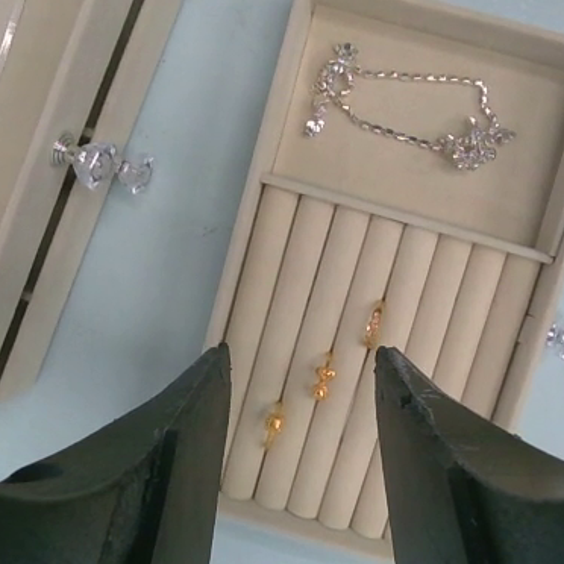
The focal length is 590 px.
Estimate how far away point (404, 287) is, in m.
0.255
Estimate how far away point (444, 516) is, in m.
0.076
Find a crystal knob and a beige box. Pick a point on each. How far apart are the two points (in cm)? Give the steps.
Crystal knob: at (94, 162), depth ≈ 21.2 cm
Beige box: at (357, 220), depth ≈ 25.2 cm
Offset across the image ≈ 9.9 cm
Depth offset = 25.2 - 21.2 = 4.0 cm
Distance = √(offset across the image² + depth offset²) = √(9.9² + 4.0²) = 10.7 cm
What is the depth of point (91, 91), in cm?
22.4
